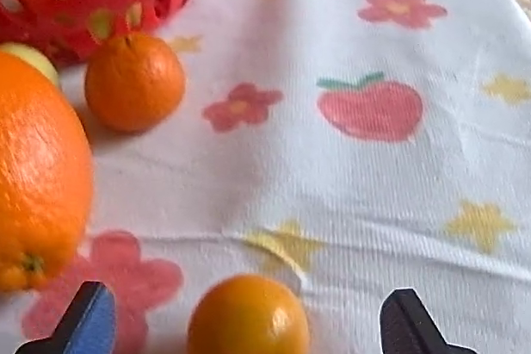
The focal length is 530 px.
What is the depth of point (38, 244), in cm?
14.2
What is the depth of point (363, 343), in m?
0.149
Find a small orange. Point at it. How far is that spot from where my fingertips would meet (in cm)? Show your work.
Where the fingertips would meet: at (253, 301), depth ≈ 12.9 cm
Small orange: at (249, 338), depth ≈ 12.5 cm
Forward = object depth - fingertip depth = 12.5 - 12.9 = -0.4 cm
Right of the fingertips ≈ -0.1 cm
Down from the fingertips ≈ 0.8 cm
Straight-line distance = √(forward² + right² + down²) = √((-0.4)² + (-0.1)² + 0.8²) = 0.9 cm
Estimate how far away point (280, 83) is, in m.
0.250
